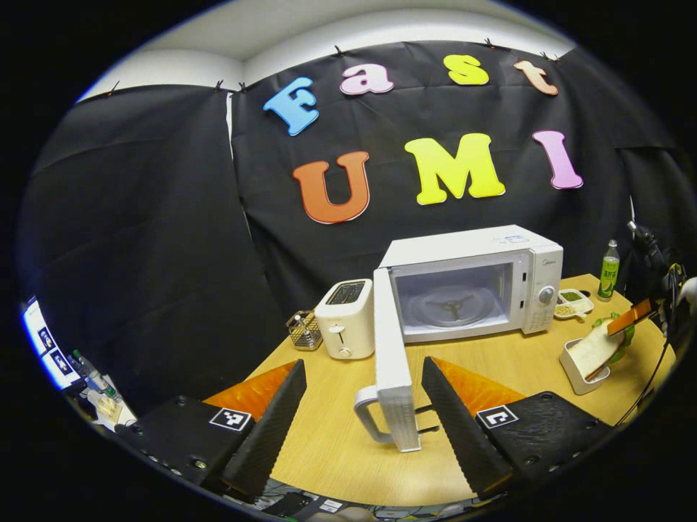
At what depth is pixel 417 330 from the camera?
0.525 meters

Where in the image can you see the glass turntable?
(454, 304)

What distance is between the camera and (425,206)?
2.608 feet

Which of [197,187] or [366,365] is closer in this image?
[366,365]

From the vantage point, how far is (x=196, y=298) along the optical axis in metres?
0.710

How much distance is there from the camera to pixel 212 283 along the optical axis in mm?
769

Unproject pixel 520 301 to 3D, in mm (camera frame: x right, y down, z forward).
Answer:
(384, 103, 409)

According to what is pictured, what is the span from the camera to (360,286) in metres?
0.608

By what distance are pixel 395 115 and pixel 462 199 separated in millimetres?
459

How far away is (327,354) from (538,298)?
0.538m

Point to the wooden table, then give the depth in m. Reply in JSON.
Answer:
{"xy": [334, 435], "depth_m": 0.301}

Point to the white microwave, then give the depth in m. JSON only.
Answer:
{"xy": [472, 279], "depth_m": 0.597}

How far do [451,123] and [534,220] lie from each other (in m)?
0.537

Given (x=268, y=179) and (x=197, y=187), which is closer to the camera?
(x=197, y=187)

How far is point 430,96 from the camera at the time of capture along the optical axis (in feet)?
2.163

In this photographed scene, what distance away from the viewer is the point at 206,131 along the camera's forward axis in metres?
0.701

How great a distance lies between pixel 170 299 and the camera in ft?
2.045

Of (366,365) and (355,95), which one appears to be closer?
(366,365)

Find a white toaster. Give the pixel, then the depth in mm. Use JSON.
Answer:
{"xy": [345, 319], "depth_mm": 487}

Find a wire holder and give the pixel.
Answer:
[303, 330]

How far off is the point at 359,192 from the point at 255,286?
23.66 inches

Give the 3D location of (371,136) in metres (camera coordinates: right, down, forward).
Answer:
(0.078, -0.544, 0.771)
